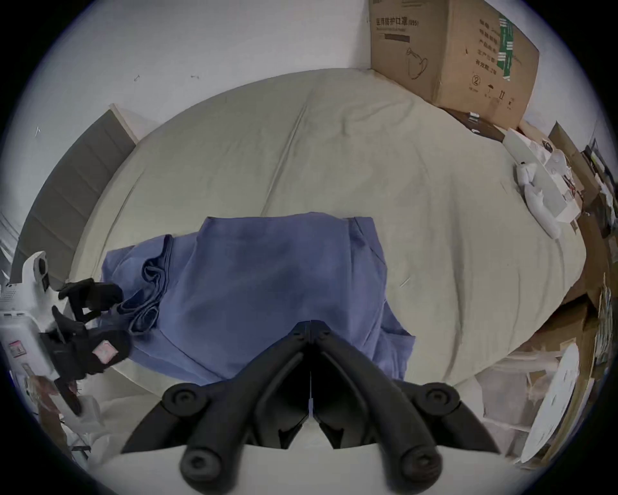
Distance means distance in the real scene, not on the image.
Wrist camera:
Euclidean the spot at <421, 117>–the spot at <302, 174>: 34.4cm.
camera distance the spot at <204, 131> minus the spot at <330, 336>: 31.0cm.
the spot at <181, 324> z distance from camera: 14.0cm.
